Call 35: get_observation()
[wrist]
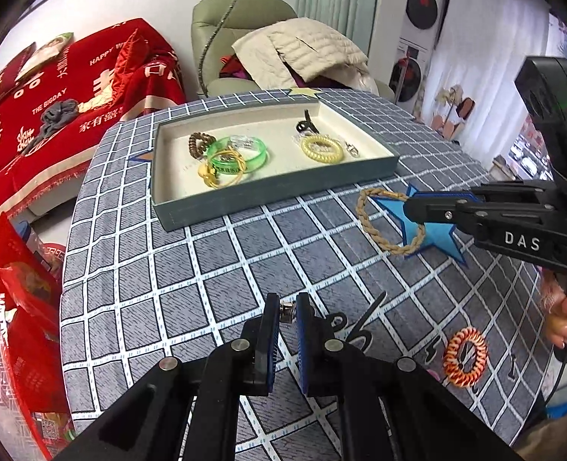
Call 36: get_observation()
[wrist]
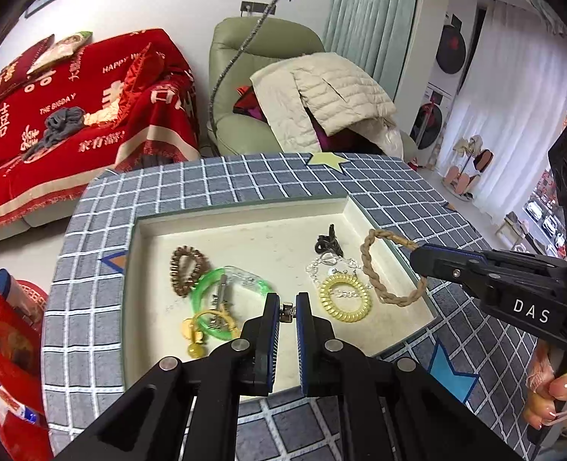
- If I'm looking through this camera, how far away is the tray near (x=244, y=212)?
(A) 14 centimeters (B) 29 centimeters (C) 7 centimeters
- (B)
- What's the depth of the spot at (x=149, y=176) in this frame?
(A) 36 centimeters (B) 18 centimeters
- (A)
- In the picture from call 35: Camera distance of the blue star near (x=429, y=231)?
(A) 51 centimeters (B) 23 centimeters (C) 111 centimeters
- (B)
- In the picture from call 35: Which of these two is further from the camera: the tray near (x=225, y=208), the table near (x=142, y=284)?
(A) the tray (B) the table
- (A)
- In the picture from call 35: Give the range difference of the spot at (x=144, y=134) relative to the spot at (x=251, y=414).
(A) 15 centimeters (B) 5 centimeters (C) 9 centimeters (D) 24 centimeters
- (D)
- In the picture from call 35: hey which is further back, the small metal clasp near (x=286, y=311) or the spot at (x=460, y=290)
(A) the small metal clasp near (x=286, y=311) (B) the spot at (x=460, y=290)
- (B)
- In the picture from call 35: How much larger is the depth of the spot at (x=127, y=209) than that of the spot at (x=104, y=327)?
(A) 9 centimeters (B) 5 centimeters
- (A)
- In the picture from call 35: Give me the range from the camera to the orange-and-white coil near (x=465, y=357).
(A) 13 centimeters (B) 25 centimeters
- (A)
